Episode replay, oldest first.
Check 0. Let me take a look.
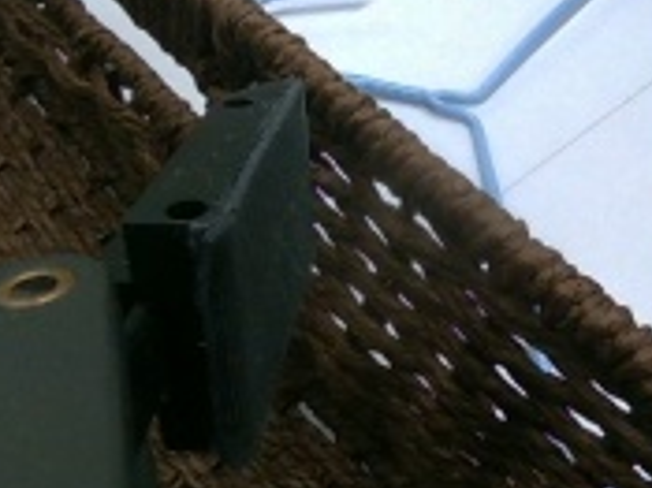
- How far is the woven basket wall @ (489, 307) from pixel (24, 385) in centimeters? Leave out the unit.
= 9.0
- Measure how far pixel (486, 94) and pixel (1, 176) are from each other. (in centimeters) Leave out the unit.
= 17.2
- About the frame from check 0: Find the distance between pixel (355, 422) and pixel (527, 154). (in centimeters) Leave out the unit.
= 12.8
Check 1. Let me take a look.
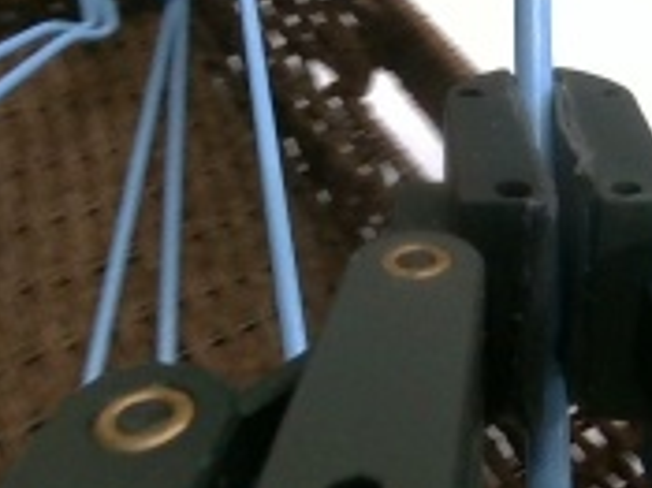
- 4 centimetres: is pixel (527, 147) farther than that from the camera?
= yes
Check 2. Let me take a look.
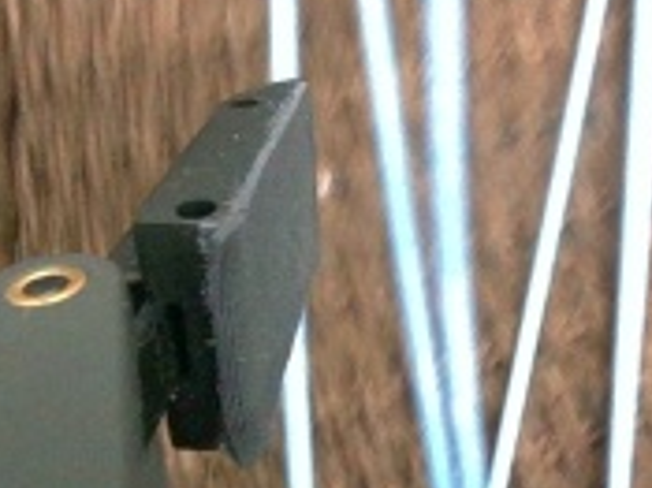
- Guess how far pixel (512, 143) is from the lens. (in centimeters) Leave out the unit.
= 20.9
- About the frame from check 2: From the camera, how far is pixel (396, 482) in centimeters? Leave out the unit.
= 18.5
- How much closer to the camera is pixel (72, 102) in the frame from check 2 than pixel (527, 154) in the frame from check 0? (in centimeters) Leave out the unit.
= 8.0
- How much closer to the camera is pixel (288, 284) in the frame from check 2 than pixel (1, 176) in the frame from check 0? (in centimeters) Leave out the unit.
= 18.0
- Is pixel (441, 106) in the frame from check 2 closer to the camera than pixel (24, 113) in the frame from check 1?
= yes
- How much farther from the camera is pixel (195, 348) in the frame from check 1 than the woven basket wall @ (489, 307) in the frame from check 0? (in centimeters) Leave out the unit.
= 15.0
